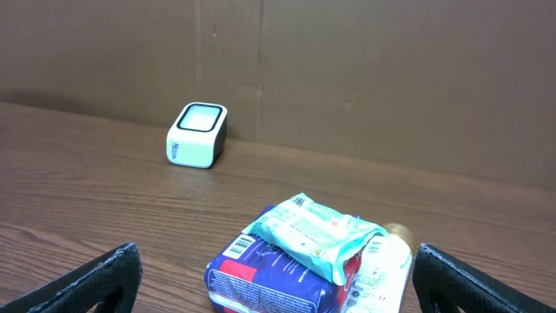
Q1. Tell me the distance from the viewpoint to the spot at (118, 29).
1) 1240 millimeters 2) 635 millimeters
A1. 2

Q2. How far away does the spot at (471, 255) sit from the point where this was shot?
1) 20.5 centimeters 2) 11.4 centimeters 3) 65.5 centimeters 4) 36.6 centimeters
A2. 4

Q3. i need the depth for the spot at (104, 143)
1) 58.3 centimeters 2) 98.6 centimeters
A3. 1

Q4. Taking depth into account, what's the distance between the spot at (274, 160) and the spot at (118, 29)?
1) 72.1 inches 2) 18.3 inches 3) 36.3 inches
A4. 2

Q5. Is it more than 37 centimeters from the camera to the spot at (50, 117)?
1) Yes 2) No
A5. 1

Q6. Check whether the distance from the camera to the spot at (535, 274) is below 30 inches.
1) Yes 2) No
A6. 1

